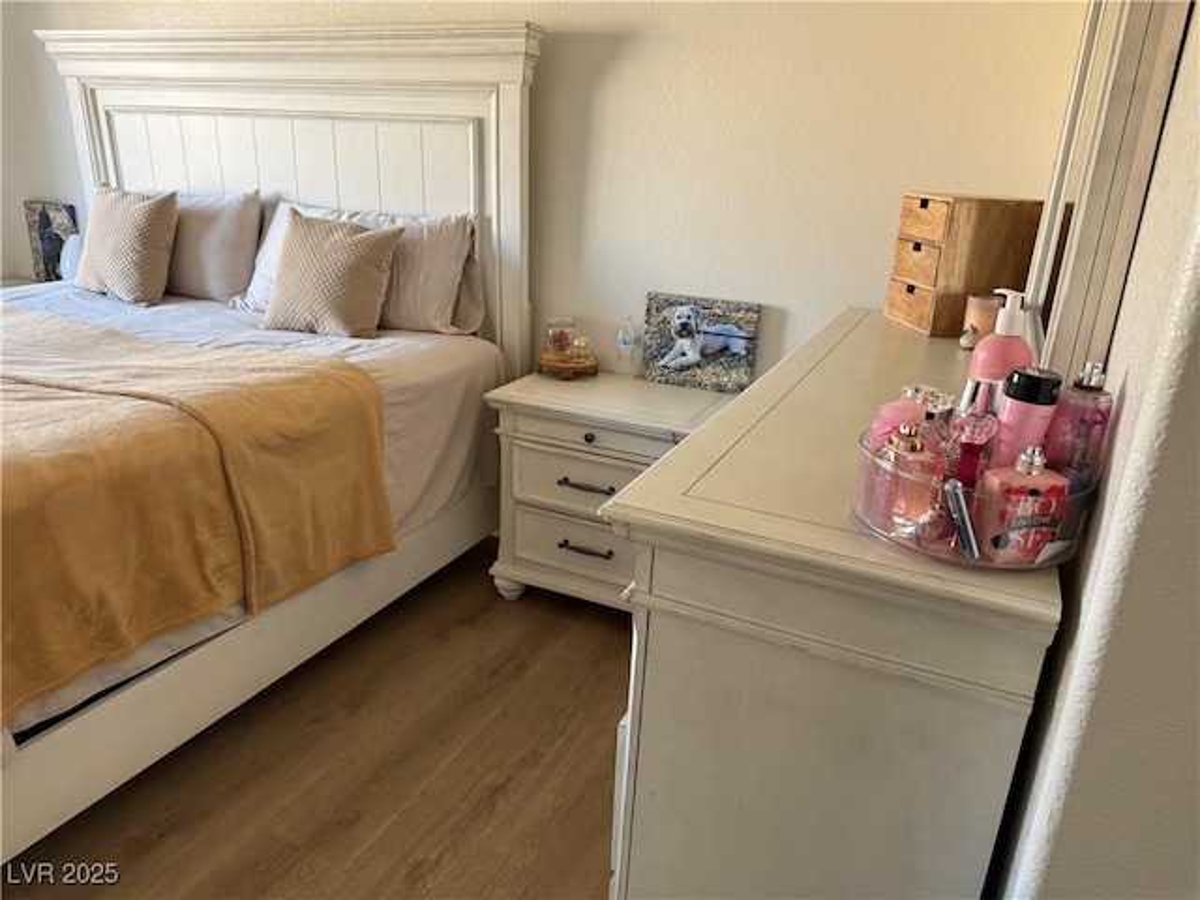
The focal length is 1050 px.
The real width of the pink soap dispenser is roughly 0.2 feet.
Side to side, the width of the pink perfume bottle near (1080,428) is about 0.2 feet.
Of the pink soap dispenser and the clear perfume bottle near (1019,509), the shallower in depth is the clear perfume bottle.
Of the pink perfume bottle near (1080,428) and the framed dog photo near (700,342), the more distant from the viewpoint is the framed dog photo.
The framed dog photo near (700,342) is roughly 1.0 feet across.
